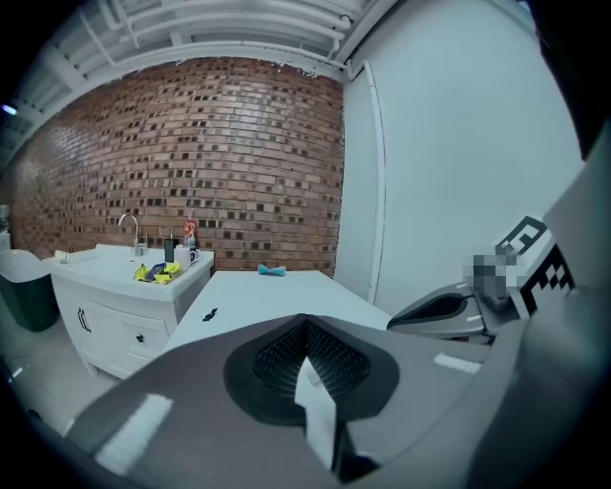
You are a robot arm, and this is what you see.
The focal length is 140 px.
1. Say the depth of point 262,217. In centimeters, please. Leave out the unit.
86.6
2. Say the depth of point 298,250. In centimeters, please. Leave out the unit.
96.6
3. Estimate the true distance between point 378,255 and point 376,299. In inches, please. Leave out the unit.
9.0
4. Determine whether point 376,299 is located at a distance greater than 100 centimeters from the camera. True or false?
False
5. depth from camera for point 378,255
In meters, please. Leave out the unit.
0.663
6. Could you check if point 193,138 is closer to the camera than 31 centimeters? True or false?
False
